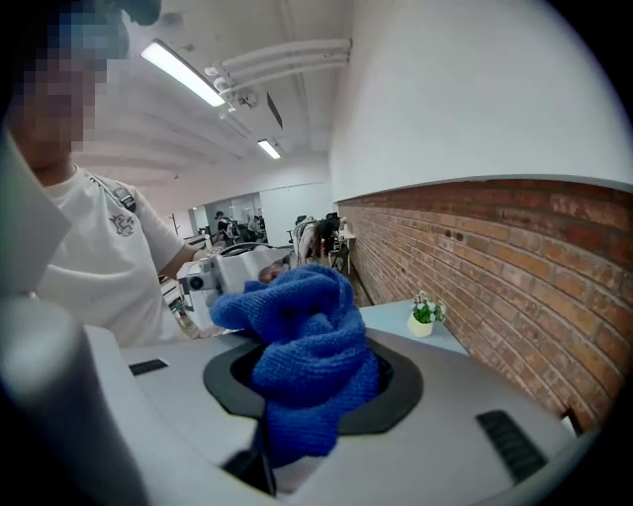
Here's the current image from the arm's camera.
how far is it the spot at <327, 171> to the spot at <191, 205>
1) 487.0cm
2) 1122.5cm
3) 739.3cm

1)

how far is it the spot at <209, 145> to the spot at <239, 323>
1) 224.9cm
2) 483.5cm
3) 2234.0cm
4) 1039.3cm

2)

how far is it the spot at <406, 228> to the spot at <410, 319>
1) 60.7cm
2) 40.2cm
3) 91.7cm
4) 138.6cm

1)

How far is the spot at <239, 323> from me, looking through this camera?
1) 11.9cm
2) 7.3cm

2)

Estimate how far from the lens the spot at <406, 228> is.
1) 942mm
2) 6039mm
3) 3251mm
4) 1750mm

1)

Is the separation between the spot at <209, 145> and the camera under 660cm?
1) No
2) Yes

2)

